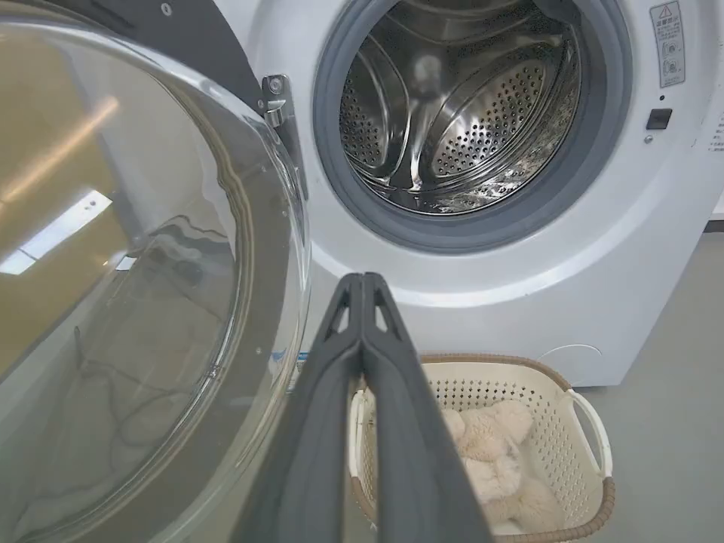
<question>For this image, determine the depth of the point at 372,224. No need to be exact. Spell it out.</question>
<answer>Forty-eight centimetres.</answer>
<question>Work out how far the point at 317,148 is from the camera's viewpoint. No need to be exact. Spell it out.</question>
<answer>Forty-three centimetres.</answer>
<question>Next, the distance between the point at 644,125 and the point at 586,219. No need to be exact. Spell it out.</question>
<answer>Twelve centimetres.</answer>
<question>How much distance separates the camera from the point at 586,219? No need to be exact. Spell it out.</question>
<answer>Forty-six centimetres.</answer>
